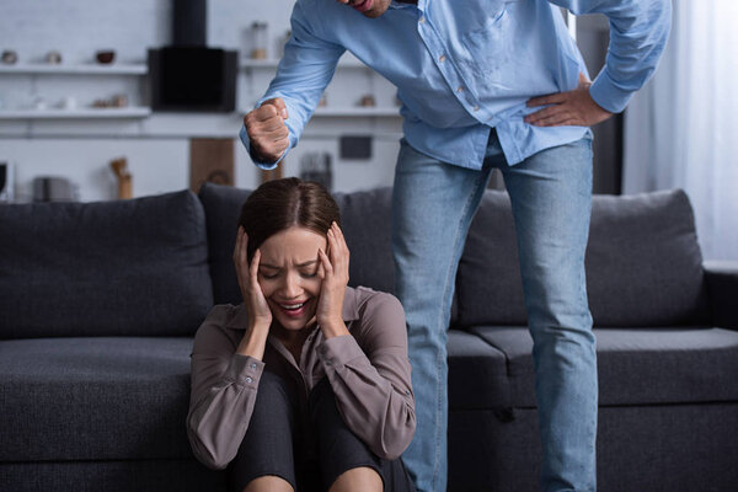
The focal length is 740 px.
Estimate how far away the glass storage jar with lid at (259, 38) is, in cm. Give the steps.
Opposite edges: (259, 21), (259, 60)
True span ≈ 30.4 cm
Span in the image = 60 − 21 = 39 px
Distance from the camera = focal length × true span / span in the image = 740 × 30.4 / 39 = 576.8 cm
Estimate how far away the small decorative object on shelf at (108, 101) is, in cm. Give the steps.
Opposite edges: (91, 103), (128, 101)
True span ≈ 28.2 cm
Span in the image = √((128 − 91)² + (103 − 101)²) = 37 px
Distance from the camera = focal length × true span / span in the image = 740 × 28.2 / 37 = 564.0 cm
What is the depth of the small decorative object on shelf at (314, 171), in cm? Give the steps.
Opposite edges: (327, 152), (327, 189)
True span ≈ 29.7 cm
Span in the image = 189 − 152 = 37 px
Distance from the camera = focal length × true span / span in the image = 740 × 29.7 / 37 = 594.0 cm
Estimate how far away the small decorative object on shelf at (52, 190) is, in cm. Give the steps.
Opposite edges: (32, 188), (78, 188)
True span ≈ 34.1 cm
Span in the image = 78 − 32 = 46 px
Distance from the camera = focal length × true span / span in the image = 740 × 34.1 / 46 = 548.6 cm
